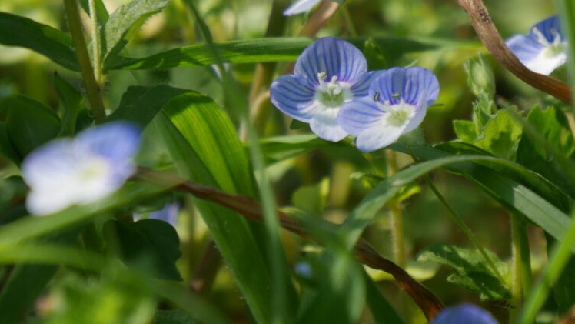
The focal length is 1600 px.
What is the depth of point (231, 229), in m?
0.167
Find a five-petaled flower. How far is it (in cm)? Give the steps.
Location: (80, 167)
Opposite edges: (26, 198), (139, 138)
Size in the image = sqrt((139 - 26)^2 + (198 - 138)^2) = 128 px
Actual size: about 1.2 cm
Depth = focal length * actual size / size in the image = 1600 * 1.2 / 128 = 15.0 cm
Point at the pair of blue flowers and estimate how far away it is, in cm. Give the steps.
Location: (354, 95)
Opposite edges: (273, 83), (430, 107)
Size in the image = sqrt((430 - 273)^2 + (107 - 83)^2) = 159 px
Actual size: about 1.7 cm
Depth = focal length * actual size / size in the image = 1600 * 1.7 / 159 = 17.1 cm
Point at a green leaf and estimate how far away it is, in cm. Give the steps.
Location: (472, 270)
Opposite edges: (426, 248), (512, 293)
Size in the image = sqrt((512 - 426)^2 + (293 - 248)^2) = 97 px
Actual size: about 1.0 cm
Depth = focal length * actual size / size in the image = 1600 * 1.0 / 97 = 16.5 cm
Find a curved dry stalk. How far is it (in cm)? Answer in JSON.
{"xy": [476, 6], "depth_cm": 17.8}
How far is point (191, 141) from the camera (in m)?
0.171
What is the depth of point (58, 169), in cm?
14.6
